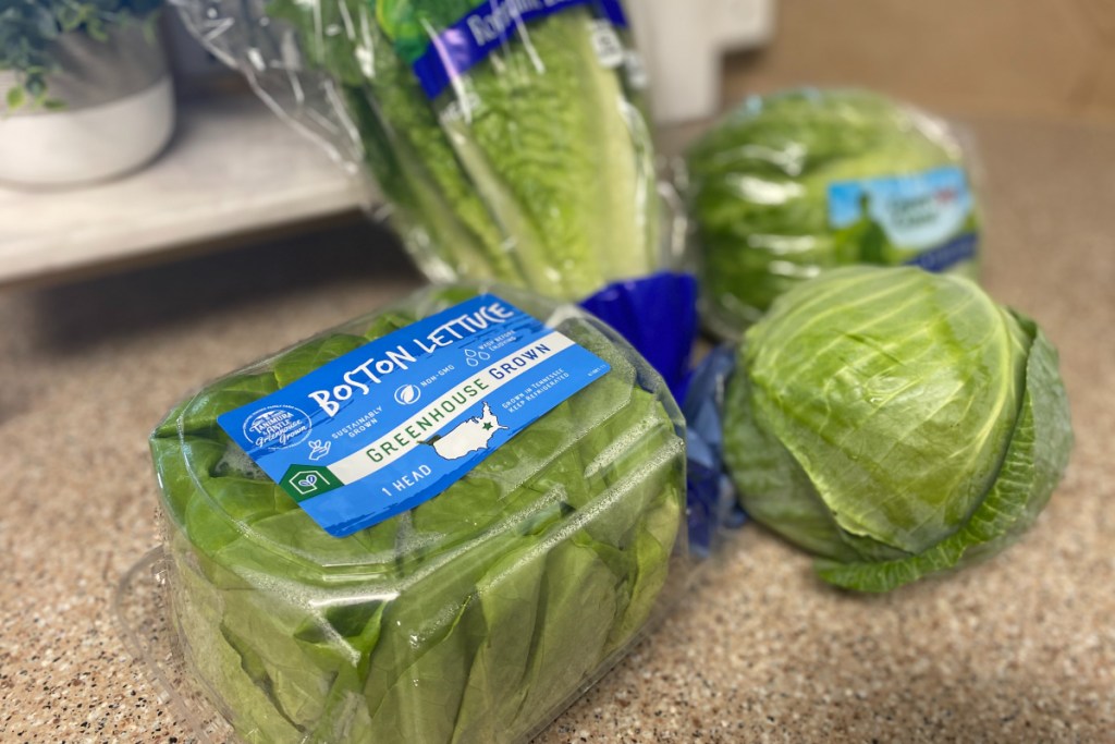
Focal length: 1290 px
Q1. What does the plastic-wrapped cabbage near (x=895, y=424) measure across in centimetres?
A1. approx. 14.6 centimeters

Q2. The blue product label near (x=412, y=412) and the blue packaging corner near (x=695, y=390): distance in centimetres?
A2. approx. 18.4 centimeters

